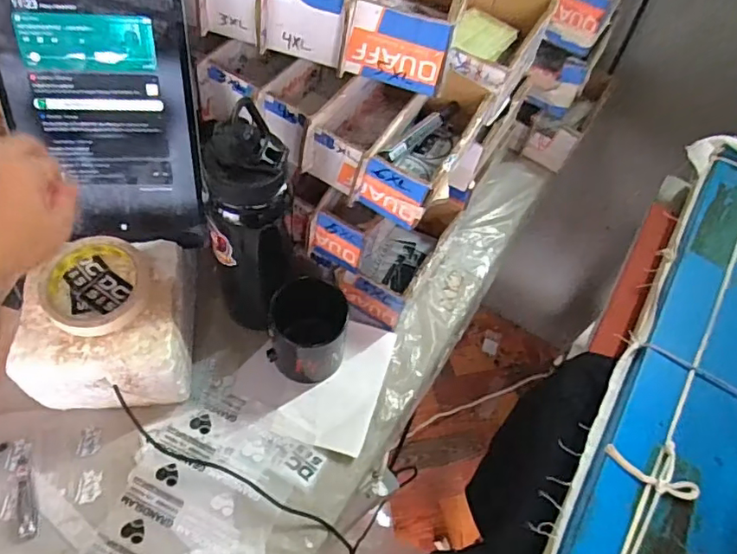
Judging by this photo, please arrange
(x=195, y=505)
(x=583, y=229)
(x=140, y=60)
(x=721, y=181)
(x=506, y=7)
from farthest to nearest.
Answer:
1. (x=583, y=229)
2. (x=506, y=7)
3. (x=721, y=181)
4. (x=195, y=505)
5. (x=140, y=60)

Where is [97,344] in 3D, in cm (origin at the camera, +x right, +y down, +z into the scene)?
(-24.2, 6.1, 50.2)

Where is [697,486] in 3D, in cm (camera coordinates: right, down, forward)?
(24.5, 15.6, 42.0)

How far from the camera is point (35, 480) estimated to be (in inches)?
21.33

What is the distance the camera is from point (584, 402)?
0.487m

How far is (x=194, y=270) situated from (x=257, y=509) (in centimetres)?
28.0

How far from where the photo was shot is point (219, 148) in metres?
0.437

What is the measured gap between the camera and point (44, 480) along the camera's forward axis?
544mm

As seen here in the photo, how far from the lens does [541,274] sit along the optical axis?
1.399 meters

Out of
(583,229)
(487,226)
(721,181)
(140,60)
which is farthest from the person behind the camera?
(583,229)

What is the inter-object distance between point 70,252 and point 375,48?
343 millimetres

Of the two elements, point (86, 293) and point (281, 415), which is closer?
point (86, 293)

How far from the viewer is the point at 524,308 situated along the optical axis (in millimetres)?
1477

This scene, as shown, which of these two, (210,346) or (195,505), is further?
(210,346)

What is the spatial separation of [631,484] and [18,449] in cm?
55.7

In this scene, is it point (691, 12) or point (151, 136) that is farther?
point (691, 12)

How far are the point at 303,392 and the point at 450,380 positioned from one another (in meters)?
0.843

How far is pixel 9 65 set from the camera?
47.2 cm

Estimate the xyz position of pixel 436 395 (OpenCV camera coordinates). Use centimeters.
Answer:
(16.6, 28.9, 137.8)

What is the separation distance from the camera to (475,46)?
0.662 m

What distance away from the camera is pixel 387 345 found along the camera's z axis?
25.56 inches

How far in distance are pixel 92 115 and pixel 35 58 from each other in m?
0.060

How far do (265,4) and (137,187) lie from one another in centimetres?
20.8
